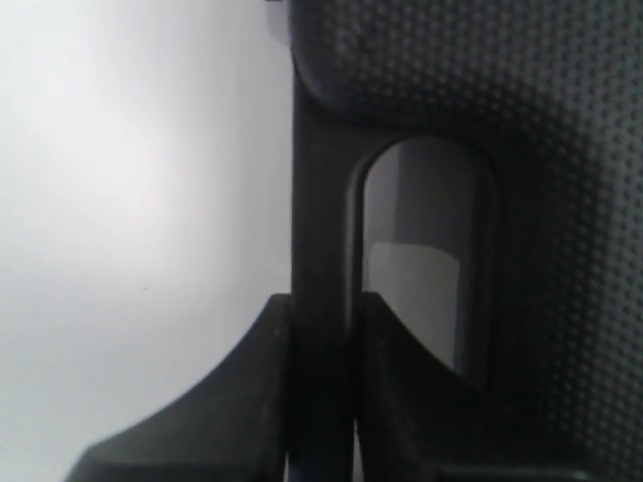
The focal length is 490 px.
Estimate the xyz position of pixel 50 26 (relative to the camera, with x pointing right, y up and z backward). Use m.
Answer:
(-0.074, 0.053, -0.137)

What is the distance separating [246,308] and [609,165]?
0.101 m

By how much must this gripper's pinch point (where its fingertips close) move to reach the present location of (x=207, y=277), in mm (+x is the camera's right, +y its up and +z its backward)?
(-34, 15, -24)

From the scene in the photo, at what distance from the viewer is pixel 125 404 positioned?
0.153m

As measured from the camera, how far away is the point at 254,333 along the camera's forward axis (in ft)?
0.310

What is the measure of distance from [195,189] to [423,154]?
64 millimetres

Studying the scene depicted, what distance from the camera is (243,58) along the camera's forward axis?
132 millimetres

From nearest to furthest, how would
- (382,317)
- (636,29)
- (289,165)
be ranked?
1. (636,29)
2. (382,317)
3. (289,165)

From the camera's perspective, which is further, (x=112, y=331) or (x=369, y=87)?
(x=112, y=331)

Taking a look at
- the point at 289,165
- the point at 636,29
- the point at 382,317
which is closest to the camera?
the point at 636,29

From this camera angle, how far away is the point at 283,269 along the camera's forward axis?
5.52 inches

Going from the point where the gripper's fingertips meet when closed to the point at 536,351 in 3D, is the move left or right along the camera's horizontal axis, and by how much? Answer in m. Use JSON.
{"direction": "right", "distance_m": 0.034}

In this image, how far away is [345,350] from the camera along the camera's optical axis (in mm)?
97

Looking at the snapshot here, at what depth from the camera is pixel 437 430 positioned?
61 millimetres

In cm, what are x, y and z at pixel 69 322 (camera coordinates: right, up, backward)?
(-7.5, -3.1, -15.1)

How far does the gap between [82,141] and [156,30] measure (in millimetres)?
37

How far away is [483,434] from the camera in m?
0.060

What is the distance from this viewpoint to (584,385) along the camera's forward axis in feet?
0.256

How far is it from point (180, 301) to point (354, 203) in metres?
0.077

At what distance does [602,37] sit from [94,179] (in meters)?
0.127

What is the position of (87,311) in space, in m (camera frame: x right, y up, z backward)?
(-0.069, -0.028, -0.149)

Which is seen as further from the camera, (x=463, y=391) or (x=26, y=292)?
(x=26, y=292)

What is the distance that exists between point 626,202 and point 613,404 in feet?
0.103

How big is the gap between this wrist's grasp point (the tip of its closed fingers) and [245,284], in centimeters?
3.5

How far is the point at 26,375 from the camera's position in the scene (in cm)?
15.5

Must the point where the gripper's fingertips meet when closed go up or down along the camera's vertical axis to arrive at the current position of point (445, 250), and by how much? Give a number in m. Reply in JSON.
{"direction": "up", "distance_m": 0.023}

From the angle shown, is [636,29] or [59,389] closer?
[636,29]
